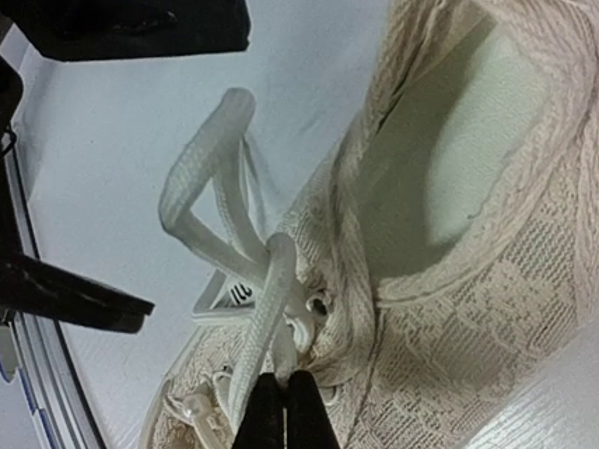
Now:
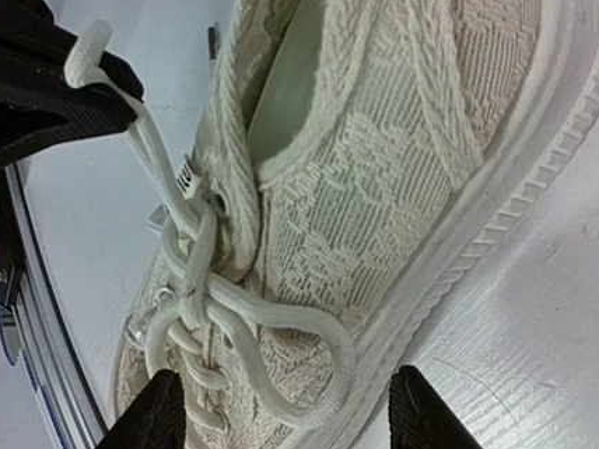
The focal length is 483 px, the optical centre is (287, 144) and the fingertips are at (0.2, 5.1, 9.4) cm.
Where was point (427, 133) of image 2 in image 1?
[571, 288]
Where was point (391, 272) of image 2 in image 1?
[500, 403]
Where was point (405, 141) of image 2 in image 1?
[549, 294]
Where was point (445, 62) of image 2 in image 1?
out of view
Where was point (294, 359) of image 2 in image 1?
out of view
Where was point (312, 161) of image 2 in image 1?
[446, 297]
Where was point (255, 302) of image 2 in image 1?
[351, 411]
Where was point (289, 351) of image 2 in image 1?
out of view
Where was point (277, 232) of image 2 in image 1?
[393, 352]
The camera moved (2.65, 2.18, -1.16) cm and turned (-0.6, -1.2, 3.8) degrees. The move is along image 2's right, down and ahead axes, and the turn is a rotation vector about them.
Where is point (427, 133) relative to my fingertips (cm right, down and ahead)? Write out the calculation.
Match in image 1: (571, 288)
Lens distortion: too large to triangulate
Estimated depth ≈ 7.9 cm
Right of the camera = (x − centre x) × depth / focal length = (427 − 287) × 7.9 / 483 = 2.3 cm
Down from the camera = (y − centre y) × depth / focal length = (133 − 144) × 7.9 / 483 = -0.2 cm
Offset = (right, down, depth) − fingertips = (2.3, -0.2, 7.9) − (0.2, 5.1, 9.4) = (2.1, -5.3, -1.5) cm
If I closed now, would that point be between the fingertips? no
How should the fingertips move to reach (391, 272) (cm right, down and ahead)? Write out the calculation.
Match in image 1: (500, 403)
Lens distortion: too large to triangulate
Estimated depth ≈ 9.1 cm
Right of the camera = (x − centre x) × depth / focal length = (391 − 287) × 9.1 / 483 = 2.0 cm
Down from the camera = (y − centre y) × depth / focal length = (272 − 144) × 9.1 / 483 = 2.4 cm
Offset = (right, down, depth) − fingertips = (2.0, 2.4, 9.1) − (0.2, 5.1, 9.4) = (1.8, -2.7, -0.3) cm
If I closed now, would that point be between the fingertips? no
